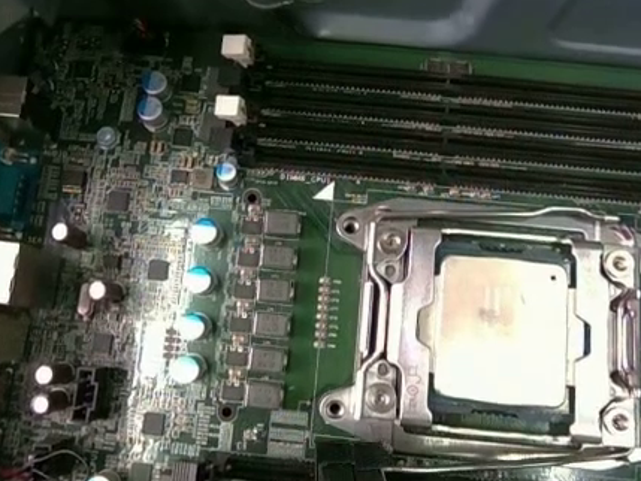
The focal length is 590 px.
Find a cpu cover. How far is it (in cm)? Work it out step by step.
Location: (429, 299)
Edge pixels: (358, 325), (640, 343)
Span in the image = √((640 - 358)² + (343 - 325)²) = 283 px
Physical span ≈ 8.4 cm
Depth = focal length · physical span / span in the image = 590 · 8.4 / 283 = 17.5 cm
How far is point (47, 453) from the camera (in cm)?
16.3
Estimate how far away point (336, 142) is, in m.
0.191
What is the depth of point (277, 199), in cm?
19.0
